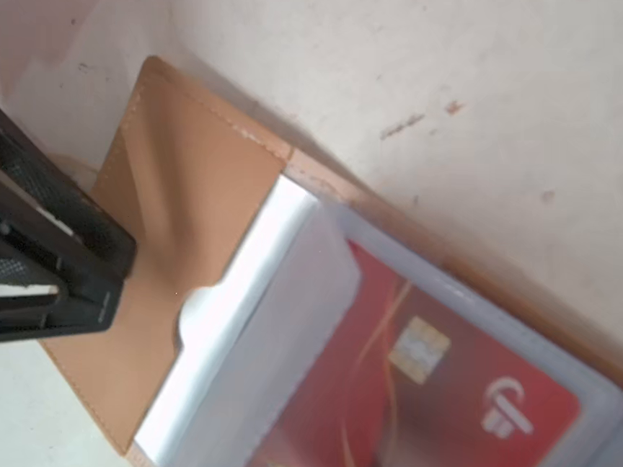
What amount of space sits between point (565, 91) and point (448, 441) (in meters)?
0.067

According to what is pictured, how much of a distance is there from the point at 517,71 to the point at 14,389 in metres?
0.196

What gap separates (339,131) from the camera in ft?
0.403

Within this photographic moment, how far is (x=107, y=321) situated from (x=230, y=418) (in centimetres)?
4.0

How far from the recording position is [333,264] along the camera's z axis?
0.112 metres

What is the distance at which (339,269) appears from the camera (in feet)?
0.362

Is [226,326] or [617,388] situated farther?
[226,326]

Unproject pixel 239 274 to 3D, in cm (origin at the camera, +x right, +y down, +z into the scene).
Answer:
(-2.0, 1.0, 12.7)

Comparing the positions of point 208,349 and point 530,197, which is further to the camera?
point 208,349

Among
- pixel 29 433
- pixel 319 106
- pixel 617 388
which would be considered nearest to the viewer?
pixel 617 388

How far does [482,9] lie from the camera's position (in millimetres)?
111

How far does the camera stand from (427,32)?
115mm

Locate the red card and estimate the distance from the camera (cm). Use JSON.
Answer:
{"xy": [414, 416], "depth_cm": 10.3}

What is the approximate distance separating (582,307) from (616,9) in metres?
0.052

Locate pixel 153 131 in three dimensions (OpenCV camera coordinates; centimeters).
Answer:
(-4.9, -2.9, 14.0)

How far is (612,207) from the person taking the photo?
0.102 metres

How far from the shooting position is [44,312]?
4.31 inches

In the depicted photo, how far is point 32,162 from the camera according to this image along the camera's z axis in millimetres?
121
